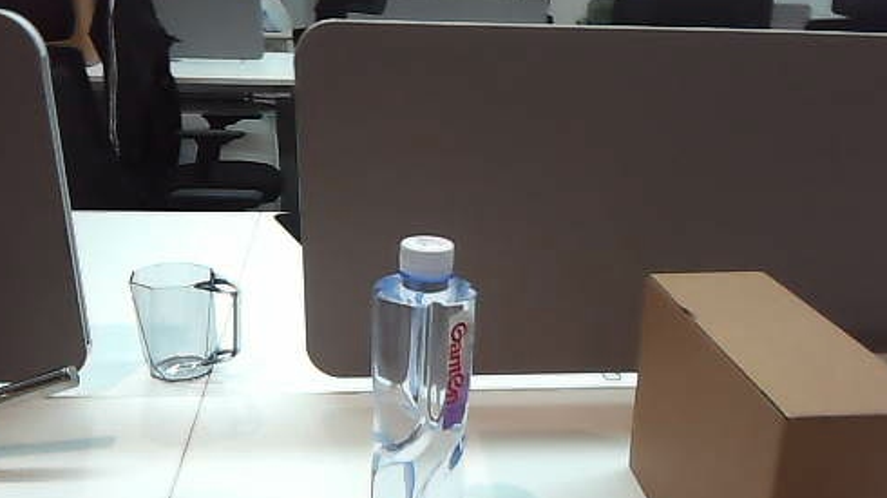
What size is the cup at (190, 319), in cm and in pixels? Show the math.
True span ≈ 11.6 cm
Edge pixels: (178, 263), (202, 375)
Span in the image = √((202 - 178)² + (375 - 263)²) = 115 px
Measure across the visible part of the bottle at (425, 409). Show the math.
True span ≈ 5.8 cm
Edge pixels: (373, 409), (465, 410)
Span in the image = √((465 - 373)² + (410 - 409)²) = 92 px
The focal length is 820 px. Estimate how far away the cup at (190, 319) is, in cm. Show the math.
Distance from the camera = focal length × true span / span in the image = 820 × 11.6 / 115 = 82.7 cm
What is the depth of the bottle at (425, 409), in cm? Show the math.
Distance from the camera = focal length × true span / span in the image = 820 × 5.8 / 92 = 51.7 cm
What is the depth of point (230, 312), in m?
0.872
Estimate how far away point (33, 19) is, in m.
1.871
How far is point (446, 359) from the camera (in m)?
0.489
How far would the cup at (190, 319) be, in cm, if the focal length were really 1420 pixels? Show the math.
Distance from the camera = focal length × true span / span in the image = 1420 × 11.6 / 115 = 143.2 cm
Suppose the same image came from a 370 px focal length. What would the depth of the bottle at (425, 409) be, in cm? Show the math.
Distance from the camera = focal length × true span / span in the image = 370 × 5.8 / 92 = 23.3 cm
